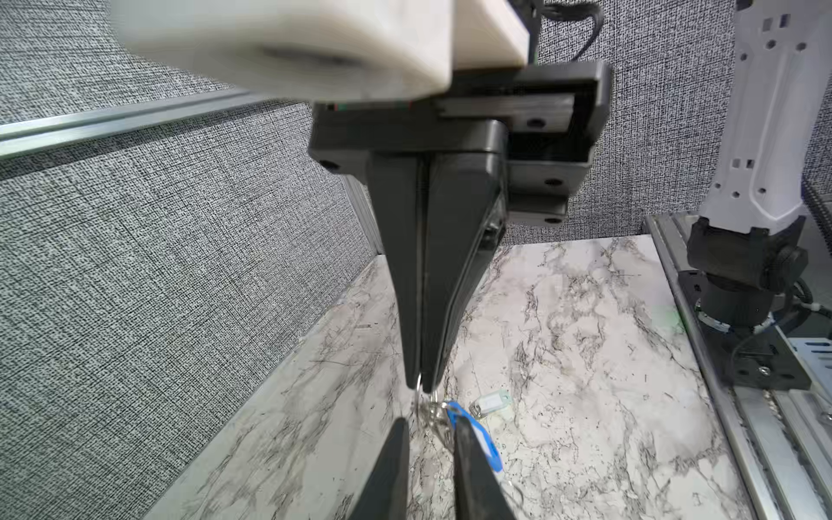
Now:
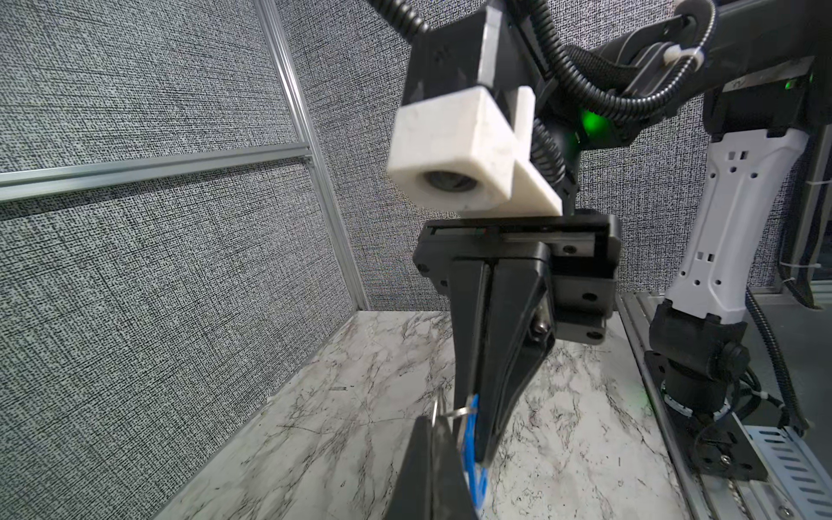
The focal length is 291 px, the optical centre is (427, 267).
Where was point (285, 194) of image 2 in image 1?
[291, 137]
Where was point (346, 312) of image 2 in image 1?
[366, 257]
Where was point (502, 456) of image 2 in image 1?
[524, 378]
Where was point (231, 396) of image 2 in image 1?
[265, 337]
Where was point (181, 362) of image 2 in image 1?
[215, 307]
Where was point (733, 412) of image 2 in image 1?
[777, 325]
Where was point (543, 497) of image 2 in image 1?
[565, 411]
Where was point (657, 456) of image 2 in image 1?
[687, 372]
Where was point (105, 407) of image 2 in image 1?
[154, 347]
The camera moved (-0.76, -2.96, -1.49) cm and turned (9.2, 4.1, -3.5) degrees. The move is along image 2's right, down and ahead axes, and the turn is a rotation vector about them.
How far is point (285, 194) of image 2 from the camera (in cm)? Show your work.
In image 1: (291, 137)
Lens distortion: small, but non-square pixels can throw off triangulation
Depth by eye ~ 74.6 cm
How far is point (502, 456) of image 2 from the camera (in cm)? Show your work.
In image 1: (524, 378)
Lens distortion: small, but non-square pixels can throw off triangulation
Depth by eye ~ 41.0 cm
